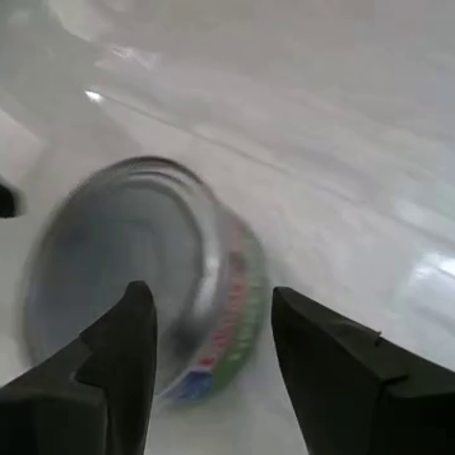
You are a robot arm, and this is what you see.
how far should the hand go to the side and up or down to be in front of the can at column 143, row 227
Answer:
2.1 cm to the left, 1.0 cm up
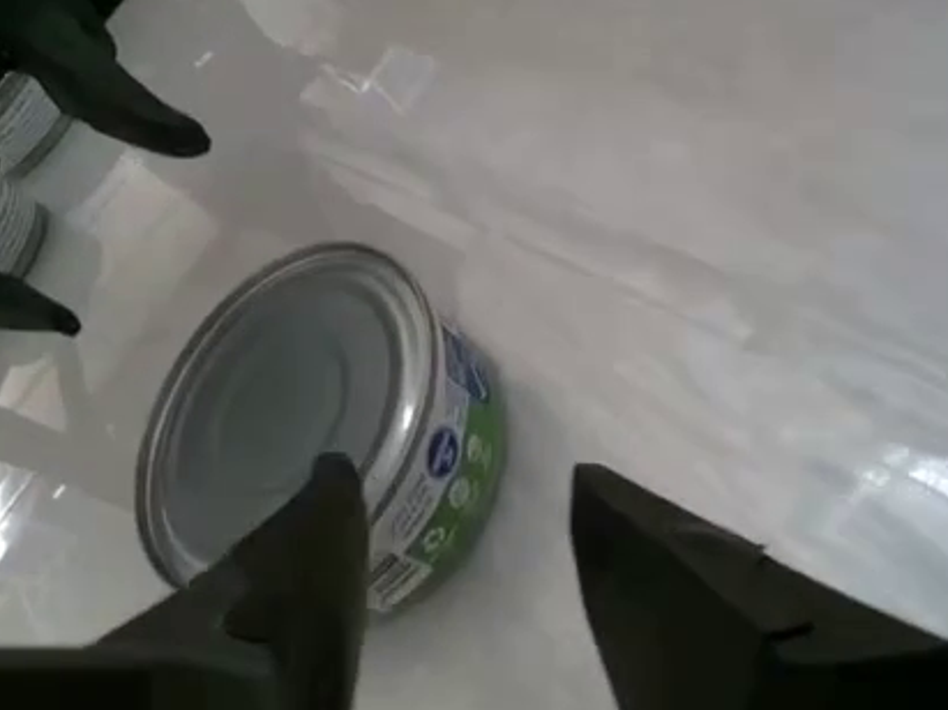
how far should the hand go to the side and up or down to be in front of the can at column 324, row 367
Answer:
2.7 cm to the left, 0.1 cm up
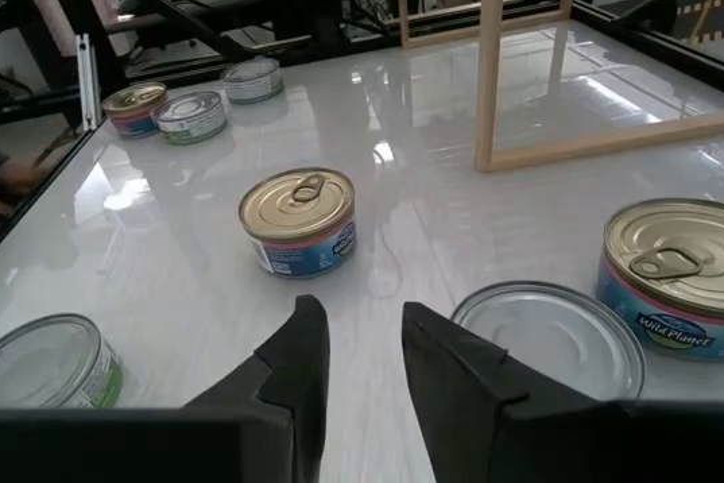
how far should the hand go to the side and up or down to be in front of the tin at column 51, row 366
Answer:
16.6 cm to the left, 9.8 cm down
